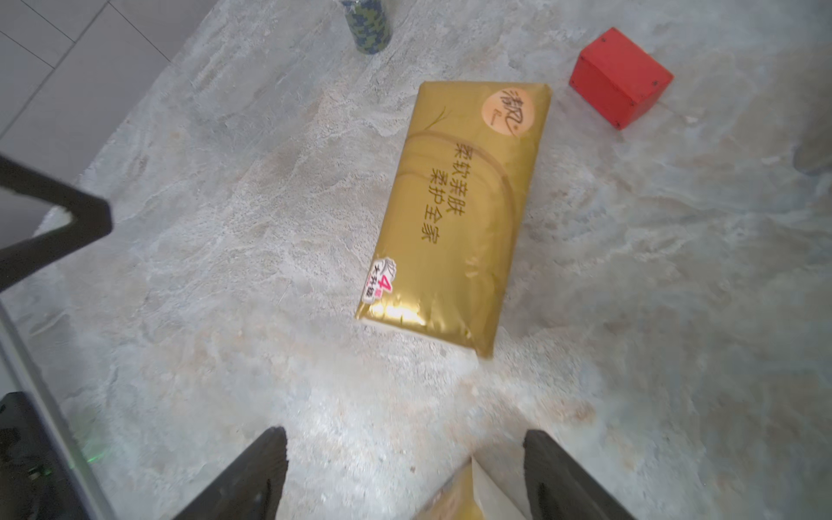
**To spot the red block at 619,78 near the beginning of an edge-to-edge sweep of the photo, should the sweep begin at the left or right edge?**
right

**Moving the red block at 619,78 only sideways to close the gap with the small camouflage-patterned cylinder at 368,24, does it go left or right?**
left

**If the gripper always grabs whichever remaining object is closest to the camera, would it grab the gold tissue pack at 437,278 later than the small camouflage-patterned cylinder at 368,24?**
no

